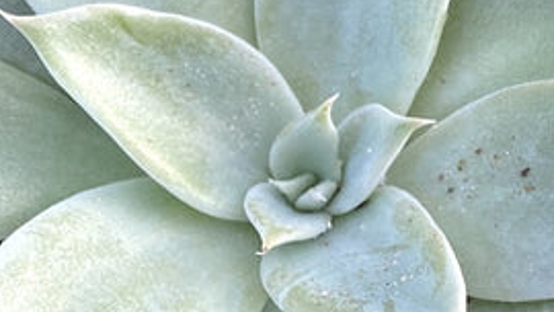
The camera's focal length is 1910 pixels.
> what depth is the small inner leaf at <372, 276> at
About 19.0 centimeters.
